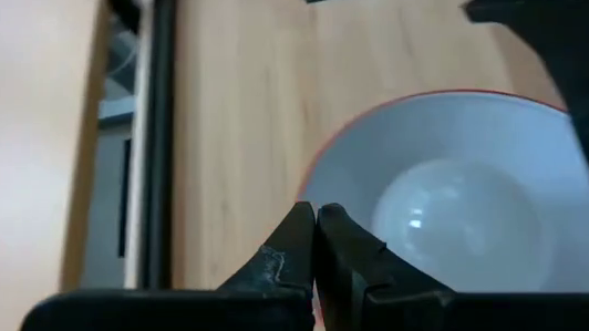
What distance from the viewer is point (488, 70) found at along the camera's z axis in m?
0.266

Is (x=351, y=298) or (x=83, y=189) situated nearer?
(x=351, y=298)

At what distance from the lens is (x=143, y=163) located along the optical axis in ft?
0.998

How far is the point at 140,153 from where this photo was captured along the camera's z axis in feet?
1.012

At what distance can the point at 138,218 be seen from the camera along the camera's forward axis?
0.288 meters

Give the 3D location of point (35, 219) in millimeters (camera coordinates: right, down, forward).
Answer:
(-258, 54, 347)

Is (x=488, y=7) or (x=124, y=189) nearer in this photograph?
(x=488, y=7)

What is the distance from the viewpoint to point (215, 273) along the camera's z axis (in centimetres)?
27.1

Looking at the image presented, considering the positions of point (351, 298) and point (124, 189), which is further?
point (124, 189)

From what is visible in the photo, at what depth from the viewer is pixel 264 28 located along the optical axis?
1.078 feet

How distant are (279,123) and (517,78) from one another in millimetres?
178

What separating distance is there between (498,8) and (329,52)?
0.221 meters

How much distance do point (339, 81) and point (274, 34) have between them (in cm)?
8.1

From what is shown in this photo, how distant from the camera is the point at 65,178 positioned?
0.353 metres

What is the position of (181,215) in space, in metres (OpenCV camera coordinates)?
(-0.094, 0.041, 0.293)

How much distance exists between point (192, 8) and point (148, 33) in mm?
51

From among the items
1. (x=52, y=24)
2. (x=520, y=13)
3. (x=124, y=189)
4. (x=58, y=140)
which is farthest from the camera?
(x=52, y=24)

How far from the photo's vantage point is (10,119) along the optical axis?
403mm

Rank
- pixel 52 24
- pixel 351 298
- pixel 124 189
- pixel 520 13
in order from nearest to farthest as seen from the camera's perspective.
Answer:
pixel 351 298 < pixel 520 13 < pixel 124 189 < pixel 52 24

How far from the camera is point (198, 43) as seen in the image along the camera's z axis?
0.343 m

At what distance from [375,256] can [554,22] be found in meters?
0.074

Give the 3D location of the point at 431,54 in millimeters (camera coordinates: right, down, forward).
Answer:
(106, -86, 280)
